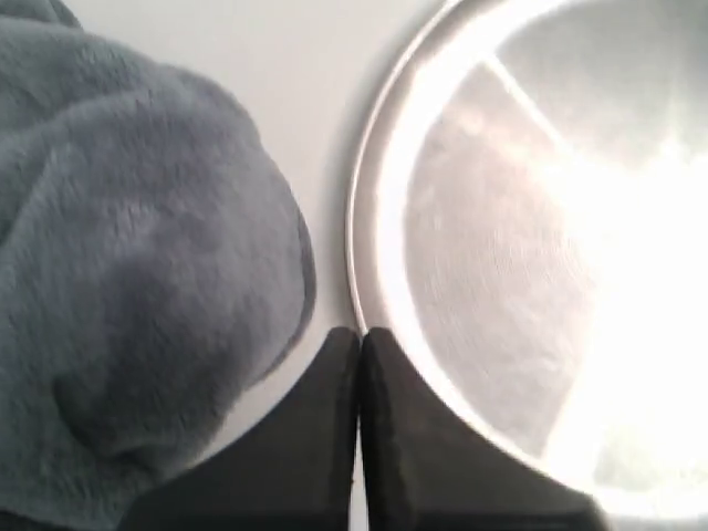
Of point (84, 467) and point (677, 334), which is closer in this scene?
point (84, 467)

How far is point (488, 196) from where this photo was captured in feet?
0.805

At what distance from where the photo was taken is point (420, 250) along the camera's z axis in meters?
0.247

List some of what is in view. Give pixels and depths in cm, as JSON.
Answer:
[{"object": "towel", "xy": [133, 254], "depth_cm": 16.4}]

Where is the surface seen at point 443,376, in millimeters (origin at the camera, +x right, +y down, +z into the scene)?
(40, 59, 242)

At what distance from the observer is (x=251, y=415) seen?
0.821 ft

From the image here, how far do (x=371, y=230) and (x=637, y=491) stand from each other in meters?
0.157

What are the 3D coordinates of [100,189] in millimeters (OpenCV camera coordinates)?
(-77, -16, 167)

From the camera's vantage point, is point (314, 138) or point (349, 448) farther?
point (314, 138)

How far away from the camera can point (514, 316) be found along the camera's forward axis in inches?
9.48

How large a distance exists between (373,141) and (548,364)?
0.125 metres

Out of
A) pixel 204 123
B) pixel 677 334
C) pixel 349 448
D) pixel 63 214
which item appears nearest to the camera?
pixel 349 448

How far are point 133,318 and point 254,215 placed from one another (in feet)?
0.184

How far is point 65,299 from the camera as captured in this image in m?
0.154

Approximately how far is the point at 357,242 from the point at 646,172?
128mm

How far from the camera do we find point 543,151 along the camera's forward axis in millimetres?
244

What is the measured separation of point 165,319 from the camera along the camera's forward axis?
0.168 m

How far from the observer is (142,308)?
0.164m
